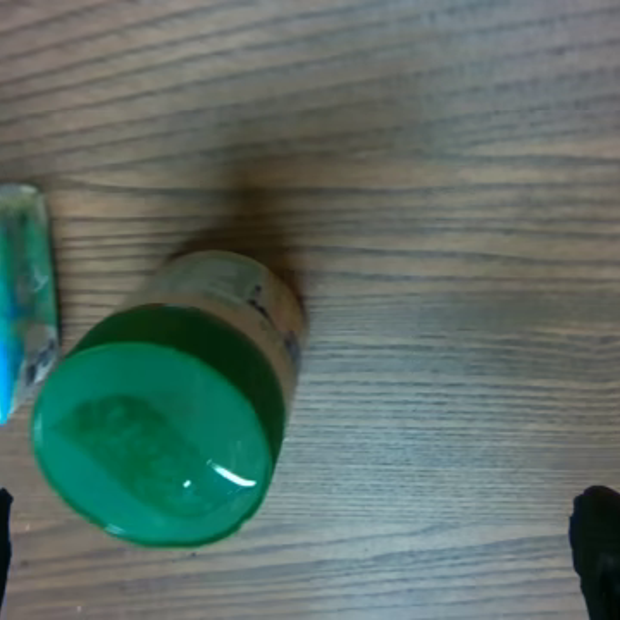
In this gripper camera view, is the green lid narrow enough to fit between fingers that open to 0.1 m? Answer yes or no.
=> yes
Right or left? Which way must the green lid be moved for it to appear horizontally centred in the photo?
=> right
